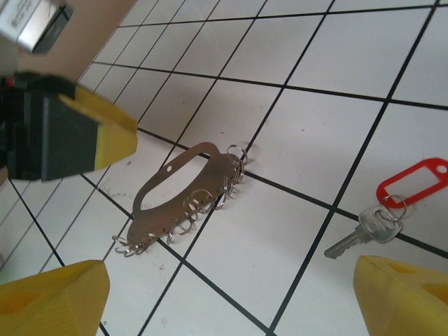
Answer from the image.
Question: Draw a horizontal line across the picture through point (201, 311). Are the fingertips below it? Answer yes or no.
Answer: no

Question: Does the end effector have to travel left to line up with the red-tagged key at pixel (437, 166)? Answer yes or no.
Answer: no

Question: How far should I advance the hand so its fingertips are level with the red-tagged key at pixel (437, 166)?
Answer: 9.9 centimeters

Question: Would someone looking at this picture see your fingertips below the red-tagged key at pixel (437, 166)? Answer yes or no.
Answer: yes

